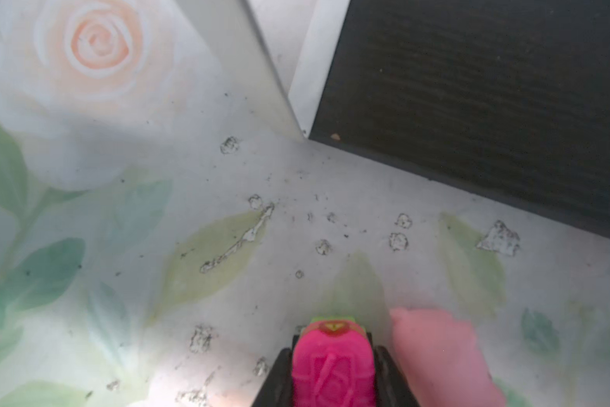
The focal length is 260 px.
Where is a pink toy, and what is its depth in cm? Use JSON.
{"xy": [332, 357], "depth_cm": 7.6}
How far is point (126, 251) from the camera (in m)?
0.11
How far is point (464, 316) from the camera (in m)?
0.11
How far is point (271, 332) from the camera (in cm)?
11.0
